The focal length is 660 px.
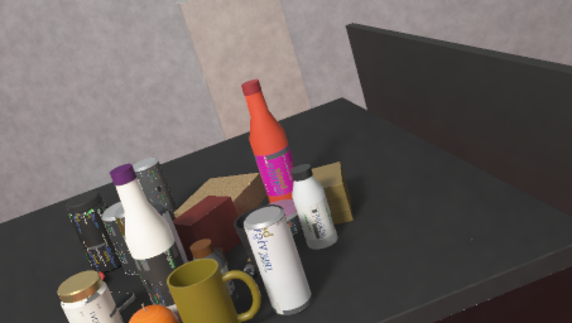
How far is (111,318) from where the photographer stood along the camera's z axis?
33.80 inches

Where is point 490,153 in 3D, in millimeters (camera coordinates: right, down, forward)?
(348, -13, 1148)

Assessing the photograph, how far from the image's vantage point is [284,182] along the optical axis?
3.585 feet

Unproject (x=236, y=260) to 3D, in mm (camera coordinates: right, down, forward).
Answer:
(-76, 154, 1015)

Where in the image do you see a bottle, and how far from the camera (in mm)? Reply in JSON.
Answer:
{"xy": [312, 208], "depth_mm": 950}

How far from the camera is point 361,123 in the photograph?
145.5cm

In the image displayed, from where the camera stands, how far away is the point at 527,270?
797 mm

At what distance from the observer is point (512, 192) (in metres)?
0.97

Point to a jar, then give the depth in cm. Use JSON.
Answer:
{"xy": [92, 313], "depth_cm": 83.9}

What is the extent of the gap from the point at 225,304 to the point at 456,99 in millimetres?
629

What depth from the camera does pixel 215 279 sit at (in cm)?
77.0

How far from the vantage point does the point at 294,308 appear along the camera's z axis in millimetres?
823

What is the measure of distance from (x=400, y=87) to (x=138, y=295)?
744 mm

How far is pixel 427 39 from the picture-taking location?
1258 millimetres

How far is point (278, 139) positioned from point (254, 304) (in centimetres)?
34.4

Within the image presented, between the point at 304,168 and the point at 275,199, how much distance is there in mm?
173
